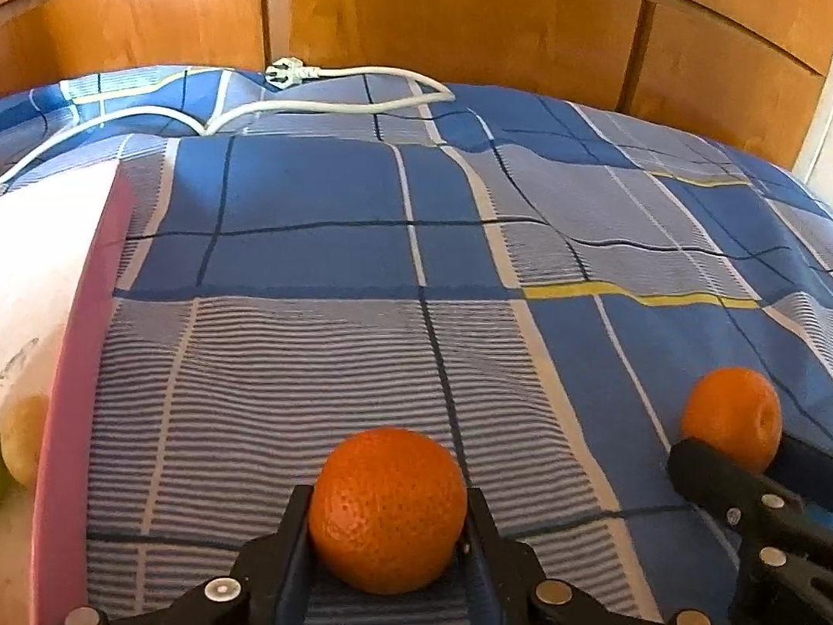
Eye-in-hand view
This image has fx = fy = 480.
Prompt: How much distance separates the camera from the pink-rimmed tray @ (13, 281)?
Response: The camera is 18.2 centimetres from the pink-rimmed tray @ (13, 281).

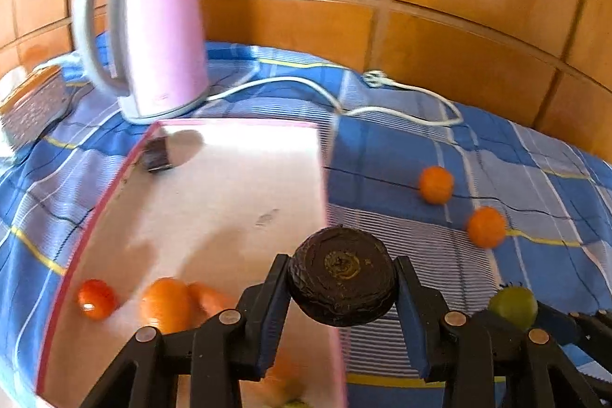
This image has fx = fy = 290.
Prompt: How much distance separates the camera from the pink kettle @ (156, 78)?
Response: The camera is 28.6 centimetres from the pink kettle @ (156, 78).

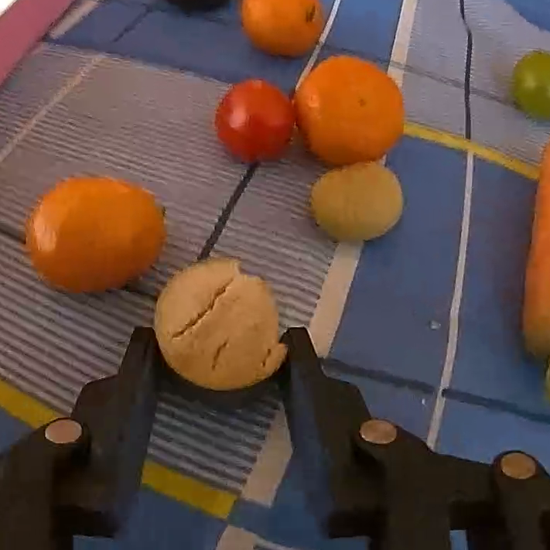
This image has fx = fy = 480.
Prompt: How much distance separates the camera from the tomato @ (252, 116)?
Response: The camera is 15.9 centimetres from the tomato @ (252, 116).

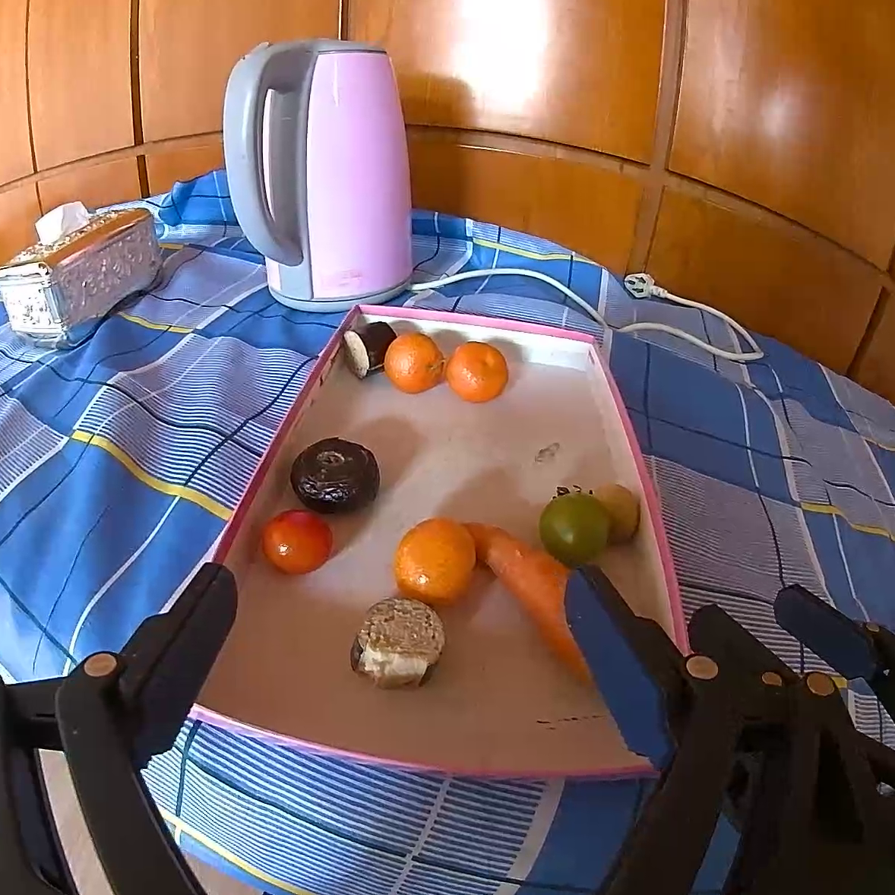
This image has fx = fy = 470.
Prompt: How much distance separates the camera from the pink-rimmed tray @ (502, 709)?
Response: The camera is 15.5 centimetres from the pink-rimmed tray @ (502, 709).

